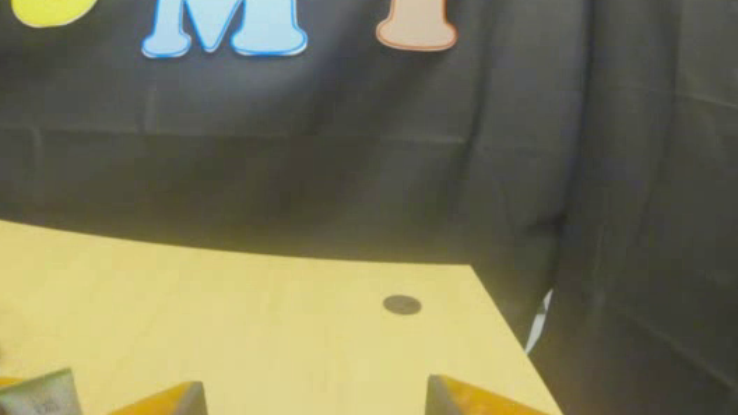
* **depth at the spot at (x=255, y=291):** 60 centimetres.
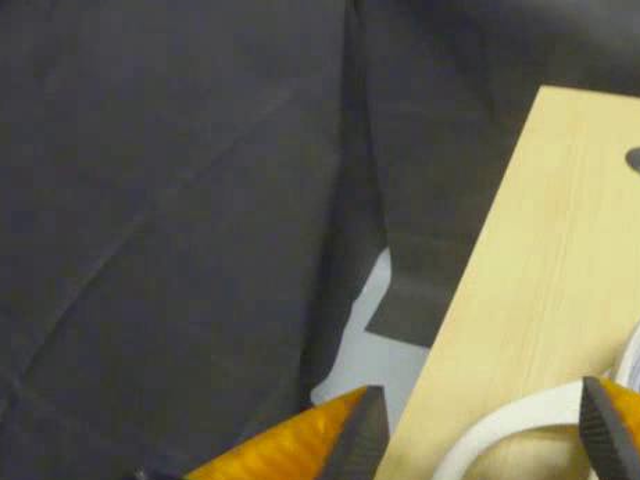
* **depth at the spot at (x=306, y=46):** 72 centimetres.
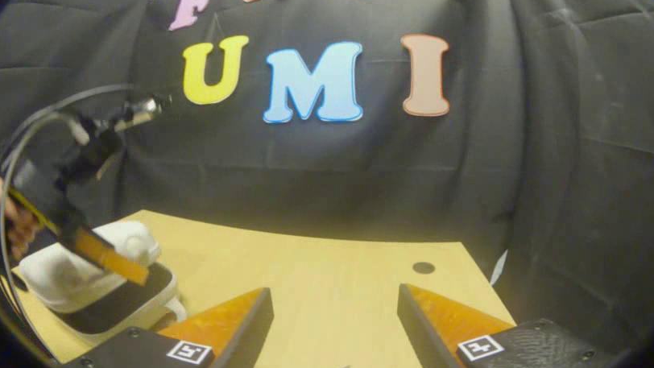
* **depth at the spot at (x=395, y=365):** 28 centimetres.
